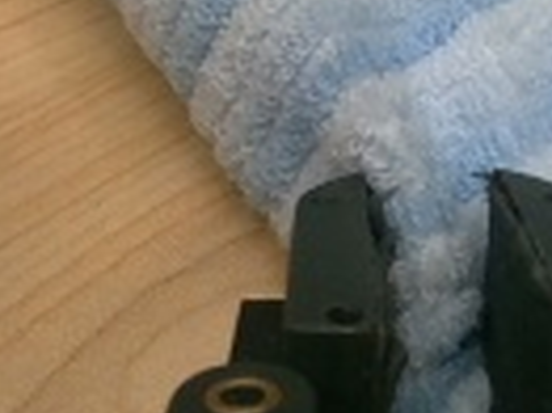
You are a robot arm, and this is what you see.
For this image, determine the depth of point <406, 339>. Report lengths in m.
0.090
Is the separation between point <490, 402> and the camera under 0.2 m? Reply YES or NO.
YES
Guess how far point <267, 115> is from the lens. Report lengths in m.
0.101
